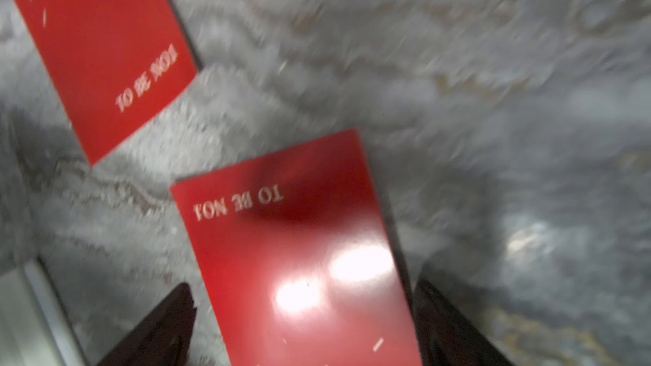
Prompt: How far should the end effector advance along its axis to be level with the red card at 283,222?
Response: About 1.0 in.

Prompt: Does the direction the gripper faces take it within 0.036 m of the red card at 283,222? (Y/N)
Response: Y.

